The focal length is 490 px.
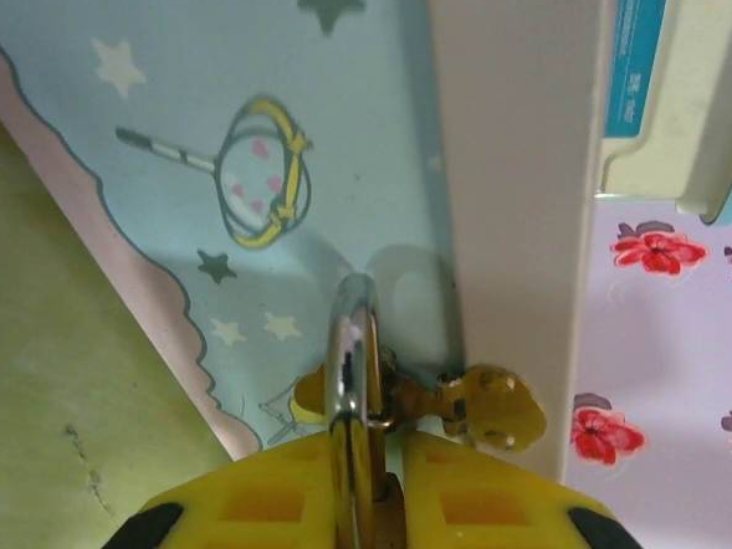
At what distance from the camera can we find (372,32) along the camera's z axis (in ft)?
0.163

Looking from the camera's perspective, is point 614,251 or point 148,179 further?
point 614,251

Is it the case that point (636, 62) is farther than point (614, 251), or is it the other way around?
point (614, 251)

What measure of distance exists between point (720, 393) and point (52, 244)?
0.732 metres

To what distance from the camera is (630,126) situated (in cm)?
26.9

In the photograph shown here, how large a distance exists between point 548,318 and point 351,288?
28 millimetres

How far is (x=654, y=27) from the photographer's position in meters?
0.224

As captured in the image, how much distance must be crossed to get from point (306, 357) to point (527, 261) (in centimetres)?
4.5

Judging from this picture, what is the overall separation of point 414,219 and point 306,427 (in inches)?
2.55

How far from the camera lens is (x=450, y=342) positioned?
78mm

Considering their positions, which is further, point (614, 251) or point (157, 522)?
point (614, 251)

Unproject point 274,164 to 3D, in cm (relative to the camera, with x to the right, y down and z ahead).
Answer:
(-1.2, -1.4, 6.3)

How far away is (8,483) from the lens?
74 millimetres

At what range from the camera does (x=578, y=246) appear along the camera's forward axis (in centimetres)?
6.1

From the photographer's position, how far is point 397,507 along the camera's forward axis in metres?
0.079

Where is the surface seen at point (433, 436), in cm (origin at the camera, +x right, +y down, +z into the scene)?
(1.2, 2.8, 8.6)

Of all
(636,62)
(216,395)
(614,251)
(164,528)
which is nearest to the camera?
(164,528)

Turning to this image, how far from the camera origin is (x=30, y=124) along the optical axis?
0.214 feet

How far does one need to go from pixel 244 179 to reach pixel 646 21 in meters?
0.239

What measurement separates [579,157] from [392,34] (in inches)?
0.95

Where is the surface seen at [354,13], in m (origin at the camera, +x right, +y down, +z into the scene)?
(-0.001, -0.026, 0.049)

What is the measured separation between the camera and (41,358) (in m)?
0.078

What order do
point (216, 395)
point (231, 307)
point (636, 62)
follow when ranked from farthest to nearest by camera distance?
1. point (636, 62)
2. point (216, 395)
3. point (231, 307)
